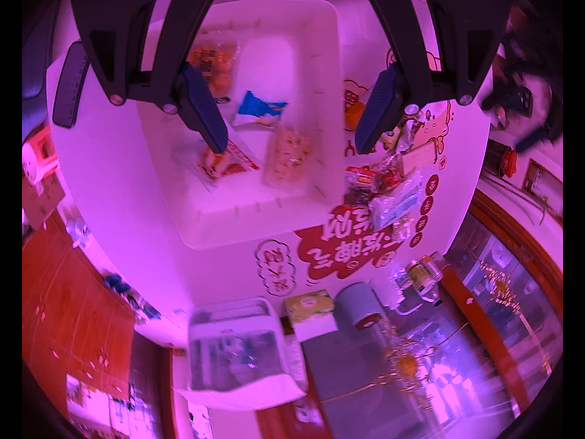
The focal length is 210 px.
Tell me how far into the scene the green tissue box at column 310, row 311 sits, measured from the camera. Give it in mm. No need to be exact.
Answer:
526 millimetres.
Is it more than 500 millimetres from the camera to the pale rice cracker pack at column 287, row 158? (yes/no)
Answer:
No.
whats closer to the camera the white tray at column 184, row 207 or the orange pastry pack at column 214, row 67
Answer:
The orange pastry pack.
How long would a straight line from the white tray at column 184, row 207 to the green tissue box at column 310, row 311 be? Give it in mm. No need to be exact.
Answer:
437 millimetres.
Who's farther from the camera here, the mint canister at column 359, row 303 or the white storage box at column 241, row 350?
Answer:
The mint canister.
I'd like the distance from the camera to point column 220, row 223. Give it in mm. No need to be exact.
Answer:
326 millimetres.
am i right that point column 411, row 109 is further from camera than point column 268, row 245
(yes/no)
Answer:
No.
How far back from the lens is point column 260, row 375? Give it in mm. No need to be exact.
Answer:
346 millimetres.
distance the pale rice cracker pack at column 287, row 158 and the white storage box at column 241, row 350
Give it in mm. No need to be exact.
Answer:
446 millimetres.
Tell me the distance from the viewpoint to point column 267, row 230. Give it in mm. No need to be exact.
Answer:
308 millimetres.
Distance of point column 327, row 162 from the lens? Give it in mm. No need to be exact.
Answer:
305 millimetres.
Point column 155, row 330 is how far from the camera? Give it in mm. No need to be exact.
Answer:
1778 millimetres.
